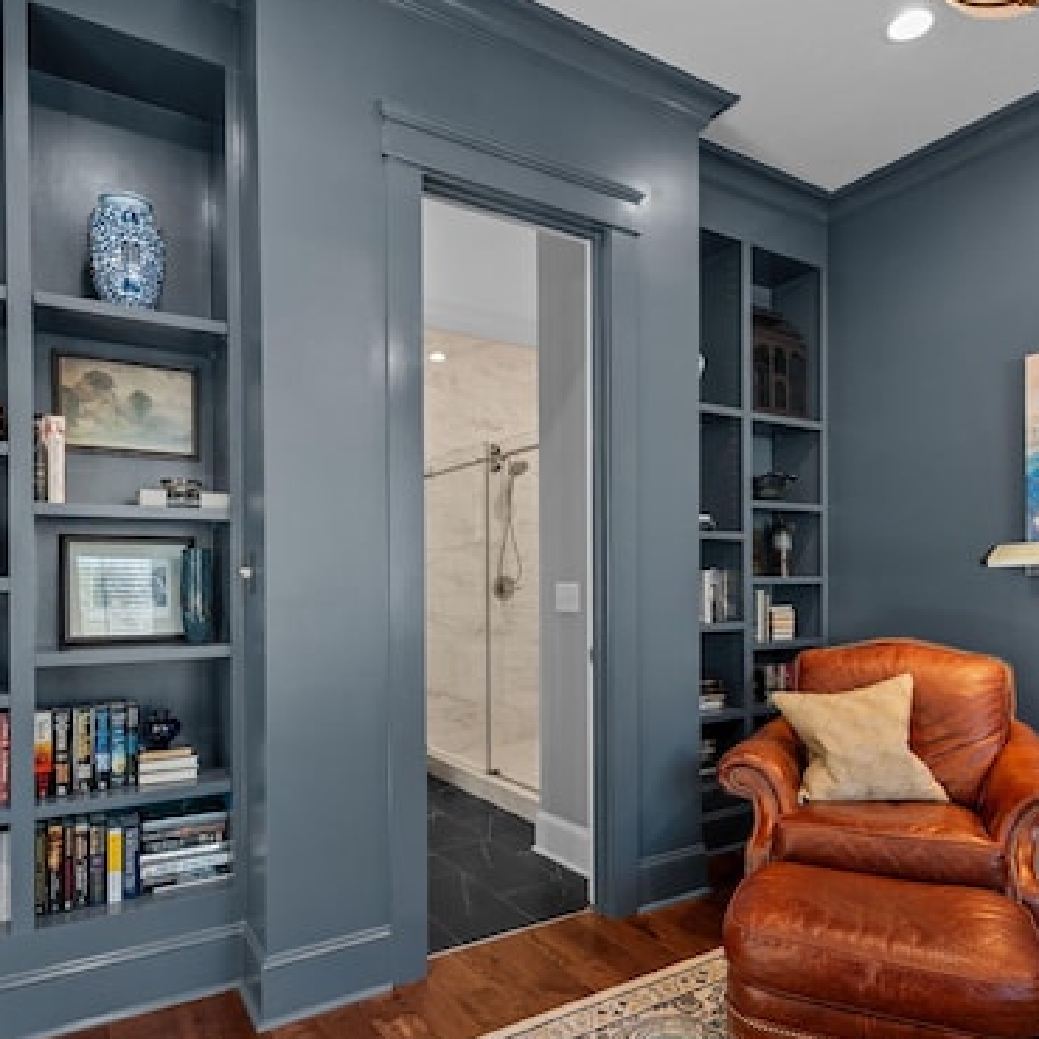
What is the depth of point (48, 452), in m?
2.32
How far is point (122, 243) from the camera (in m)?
2.37
